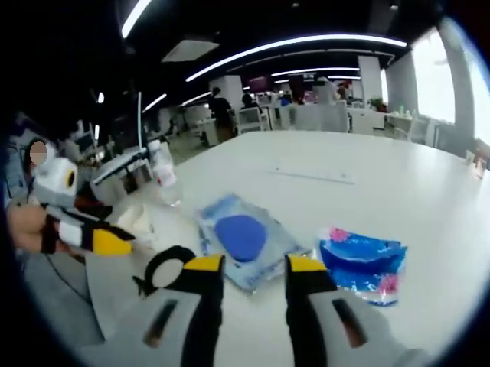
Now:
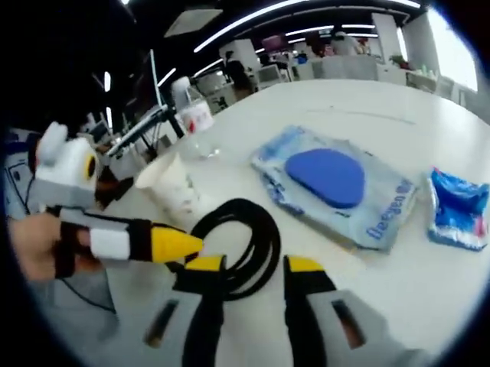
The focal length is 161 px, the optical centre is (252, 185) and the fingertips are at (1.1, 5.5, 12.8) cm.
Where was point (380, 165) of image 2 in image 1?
[282, 232]
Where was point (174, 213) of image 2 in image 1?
[140, 248]
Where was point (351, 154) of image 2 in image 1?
[264, 221]
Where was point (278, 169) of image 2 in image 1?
[210, 227]
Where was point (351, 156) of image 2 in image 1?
[263, 223]
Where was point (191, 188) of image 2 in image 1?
[152, 233]
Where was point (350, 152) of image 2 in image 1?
[263, 219]
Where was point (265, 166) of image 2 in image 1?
[202, 224]
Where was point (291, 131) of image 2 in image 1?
[227, 198]
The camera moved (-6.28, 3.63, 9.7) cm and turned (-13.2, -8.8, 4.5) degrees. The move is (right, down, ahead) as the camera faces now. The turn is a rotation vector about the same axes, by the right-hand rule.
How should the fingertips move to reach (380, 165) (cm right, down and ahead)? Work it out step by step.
In image 1: (282, 232)
Lens distortion: too large to triangulate
Depth ≈ 14.3 cm
Right of the camera ≈ 15.1 cm
Down from the camera ≈ -2.4 cm
From the fingertips = (right, down, depth) − fingertips = (15.1, -2.4, 14.3) − (1.1, 5.5, 12.8) = (14.0, -7.9, 1.5) cm
Between the fingers? no
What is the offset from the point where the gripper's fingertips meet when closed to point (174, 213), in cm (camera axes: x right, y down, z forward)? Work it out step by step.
In image 1: (140, 248)
Lens distortion: too large to triangulate
Depth ≈ 17.8 cm
Right of the camera ≈ -9.5 cm
Down from the camera ≈ 3.4 cm
From the fingertips = (right, down, depth) − fingertips = (-9.5, 3.4, 17.8) − (1.1, 5.5, 12.8) = (-10.6, -2.1, 5.0) cm
Between the fingers? no
